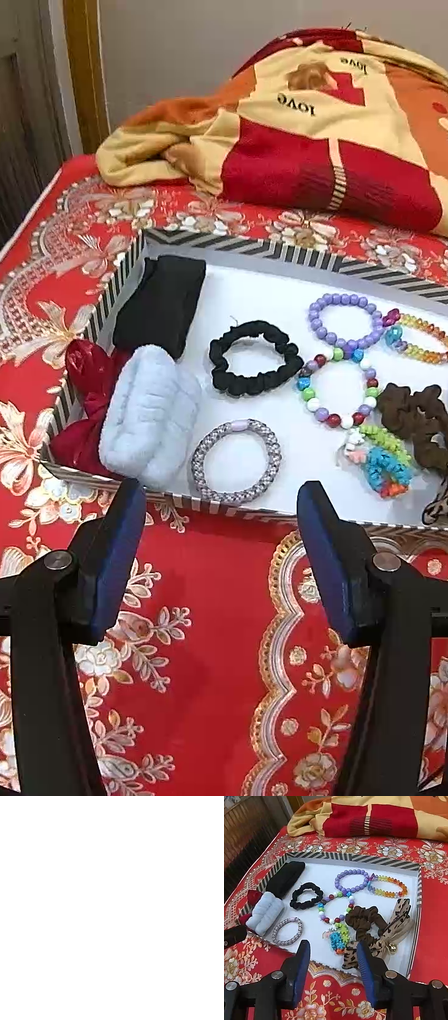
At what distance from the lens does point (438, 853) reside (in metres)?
0.320

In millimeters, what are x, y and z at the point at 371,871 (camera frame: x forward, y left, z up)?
(325, -77, 78)

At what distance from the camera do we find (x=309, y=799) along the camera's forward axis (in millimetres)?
722

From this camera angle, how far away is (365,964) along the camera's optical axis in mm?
99

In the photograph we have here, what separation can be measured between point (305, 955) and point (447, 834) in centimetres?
44.9

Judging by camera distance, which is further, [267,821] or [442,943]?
[267,821]

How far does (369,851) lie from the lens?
1.213 feet

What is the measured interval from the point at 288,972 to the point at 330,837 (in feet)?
1.430

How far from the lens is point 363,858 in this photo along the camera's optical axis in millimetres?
314

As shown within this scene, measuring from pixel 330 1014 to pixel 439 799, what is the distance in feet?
2.065

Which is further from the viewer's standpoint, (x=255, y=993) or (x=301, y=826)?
(x=301, y=826)

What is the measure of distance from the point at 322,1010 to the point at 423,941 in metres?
0.187

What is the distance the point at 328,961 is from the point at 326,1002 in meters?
0.065

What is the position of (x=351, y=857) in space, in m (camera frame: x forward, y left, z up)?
(0.325, -0.033, 0.108)

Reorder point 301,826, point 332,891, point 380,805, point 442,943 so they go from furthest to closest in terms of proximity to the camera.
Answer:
point 301,826, point 380,805, point 332,891, point 442,943

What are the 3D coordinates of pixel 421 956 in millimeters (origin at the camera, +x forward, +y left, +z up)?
(208, -132, -75)

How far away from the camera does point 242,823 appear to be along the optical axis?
48.0 cm

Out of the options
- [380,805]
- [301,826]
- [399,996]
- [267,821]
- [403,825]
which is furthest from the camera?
[267,821]

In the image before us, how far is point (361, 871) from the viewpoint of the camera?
322mm

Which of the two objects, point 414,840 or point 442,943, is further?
point 414,840

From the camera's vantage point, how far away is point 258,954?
26.9 centimetres

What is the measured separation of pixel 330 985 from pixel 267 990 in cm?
16.9

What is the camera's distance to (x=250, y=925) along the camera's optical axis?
0.855 ft
